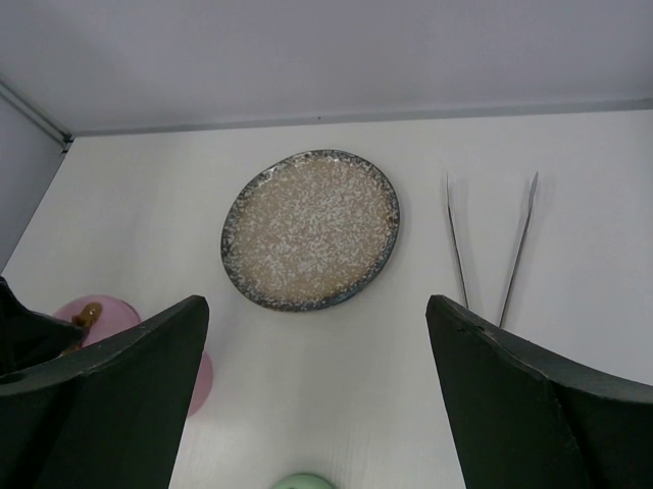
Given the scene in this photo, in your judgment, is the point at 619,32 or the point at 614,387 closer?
the point at 614,387

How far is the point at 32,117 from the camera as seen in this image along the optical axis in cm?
85.2

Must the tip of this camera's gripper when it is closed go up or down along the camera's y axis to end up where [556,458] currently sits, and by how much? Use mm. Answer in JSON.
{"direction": "down", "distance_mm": 16}

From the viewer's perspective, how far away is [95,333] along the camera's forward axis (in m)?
0.402

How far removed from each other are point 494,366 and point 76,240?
2.667 ft

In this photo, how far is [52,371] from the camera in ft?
0.255

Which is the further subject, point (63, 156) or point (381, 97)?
point (63, 156)

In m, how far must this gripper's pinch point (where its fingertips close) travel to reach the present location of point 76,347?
0.348

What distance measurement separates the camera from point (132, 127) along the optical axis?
0.850m

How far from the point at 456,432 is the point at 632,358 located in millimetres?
435

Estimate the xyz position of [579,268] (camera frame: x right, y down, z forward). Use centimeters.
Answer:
(31.1, 2.5, 48.8)

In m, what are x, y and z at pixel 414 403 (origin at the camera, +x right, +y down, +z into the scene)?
(0.103, 0.183, 0.466)

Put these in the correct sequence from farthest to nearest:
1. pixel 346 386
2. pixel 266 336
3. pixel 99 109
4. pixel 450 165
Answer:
pixel 99 109, pixel 450 165, pixel 266 336, pixel 346 386

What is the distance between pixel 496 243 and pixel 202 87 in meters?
0.563

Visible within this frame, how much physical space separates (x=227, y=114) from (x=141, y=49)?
176 millimetres

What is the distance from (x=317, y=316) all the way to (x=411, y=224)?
0.186 m

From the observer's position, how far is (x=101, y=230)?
727 millimetres

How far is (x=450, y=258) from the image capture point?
0.535 m

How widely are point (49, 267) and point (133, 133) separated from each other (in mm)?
317

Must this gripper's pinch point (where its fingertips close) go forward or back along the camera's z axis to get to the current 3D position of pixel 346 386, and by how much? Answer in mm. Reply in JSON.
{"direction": "forward", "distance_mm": 345}

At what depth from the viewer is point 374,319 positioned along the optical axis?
0.523m

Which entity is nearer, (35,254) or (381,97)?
(381,97)

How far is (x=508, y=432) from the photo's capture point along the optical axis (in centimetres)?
8.5

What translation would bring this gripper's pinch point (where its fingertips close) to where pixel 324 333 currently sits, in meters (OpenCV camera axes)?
(0.002, 0.094, 0.383)

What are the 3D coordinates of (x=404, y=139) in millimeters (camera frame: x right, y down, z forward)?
(127, -177, 647)

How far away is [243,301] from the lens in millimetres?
585

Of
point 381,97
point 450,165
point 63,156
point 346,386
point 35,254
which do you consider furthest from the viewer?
point 63,156
